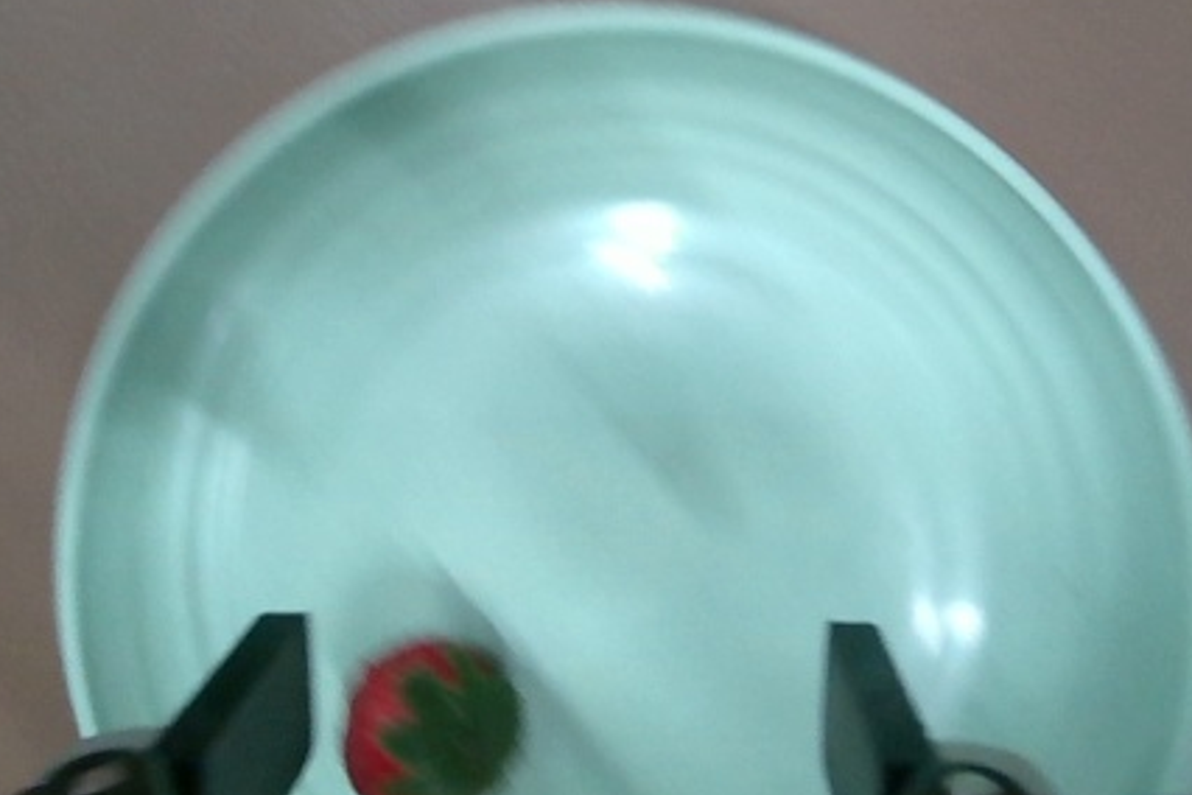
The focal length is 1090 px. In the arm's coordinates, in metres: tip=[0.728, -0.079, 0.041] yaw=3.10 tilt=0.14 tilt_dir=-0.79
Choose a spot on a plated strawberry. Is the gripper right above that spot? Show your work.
Plated strawberry: pixel (435, 734)
Going straight down, the gripper lands at: (604, 617)
Gap right in the picture ≈ -0.027 m
Gap up in the picture ≈ -0.014 m
Picture right, in the arm's axes = (cos(yaw), sin(yaw)) = (cos(3.10), sin(3.10)) = (-0.999, 0.042)
Picture up, in the arm's axes = (-sin(yaw), cos(yaw)) = (-0.042, -0.999)
Move = gap right × picture right + gap up × picture up = -0.027 × (-0.999, 0.042) + (-0.014) × (-0.042, -0.999) = (0.028, 0.013) m
Target = tip + move = (0.728, -0.079) + (0.028, 0.013) = (0.756, -0.066) m
Distance to move = √(0.028² + 0.013²) = 0.031 m
Lined up (within 0.02 m)? 0.031 ≥ 0.02, so no
